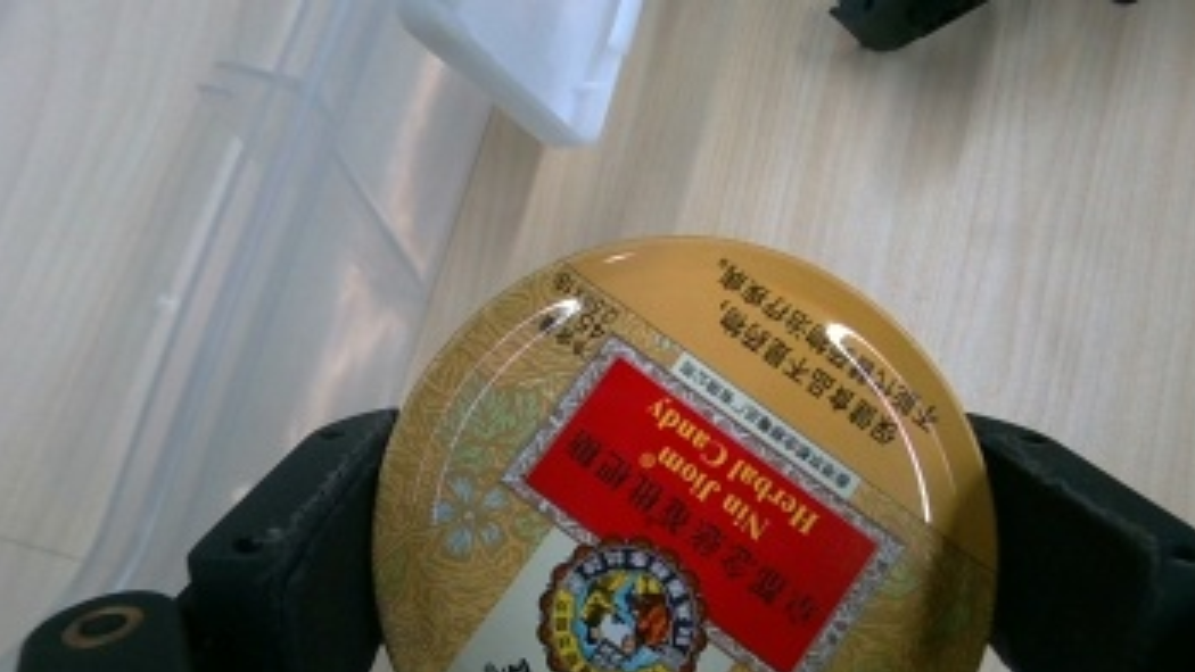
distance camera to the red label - 7.9 cm
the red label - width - 1.4 cm
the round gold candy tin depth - 7.9 cm
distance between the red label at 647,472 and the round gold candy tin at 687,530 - 0.8 cm
